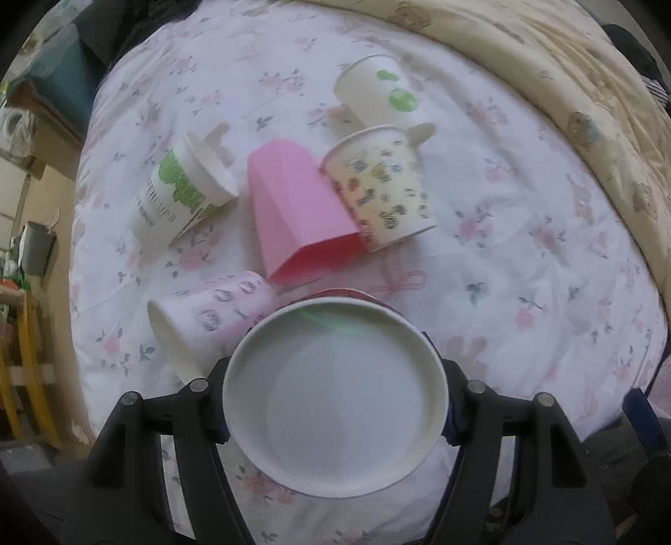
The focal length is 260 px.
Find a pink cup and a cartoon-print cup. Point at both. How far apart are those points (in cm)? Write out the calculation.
Pink cup: at (308, 235), depth ~ 13.7 cm
Cartoon-print cup: at (373, 167), depth ~ 14.6 cm
Difference across the image ~ 5.7 cm
Depth difference = 14.6 - 13.7 = 0.9 cm
Straight-line distance = sqrt(difference across the image**2 + depth difference**2) = sqrt(5.7**2 + 0.9**2) = 5.8 cm
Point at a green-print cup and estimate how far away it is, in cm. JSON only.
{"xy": [189, 184], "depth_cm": 14.9}
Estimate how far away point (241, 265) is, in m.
0.194
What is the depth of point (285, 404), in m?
0.065
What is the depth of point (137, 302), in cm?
18.1
